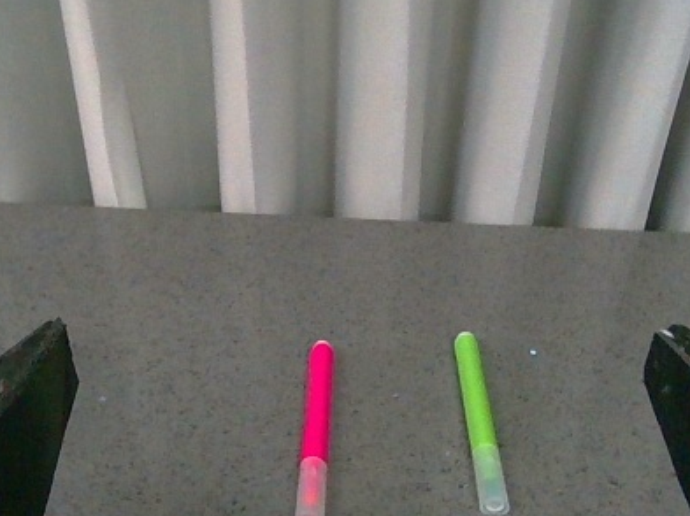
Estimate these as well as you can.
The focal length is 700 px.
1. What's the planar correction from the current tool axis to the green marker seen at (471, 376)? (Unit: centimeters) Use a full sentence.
In its own frame, the gripper should go toward the green marker seen at (471, 376) by 10.7 cm right and 26.0 cm down.
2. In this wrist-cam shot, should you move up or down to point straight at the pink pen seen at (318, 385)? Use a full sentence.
Seen from the hand camera, aiming at the pink pen seen at (318, 385) calls for a shift down.
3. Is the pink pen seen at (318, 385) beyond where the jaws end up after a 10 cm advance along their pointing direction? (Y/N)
Y
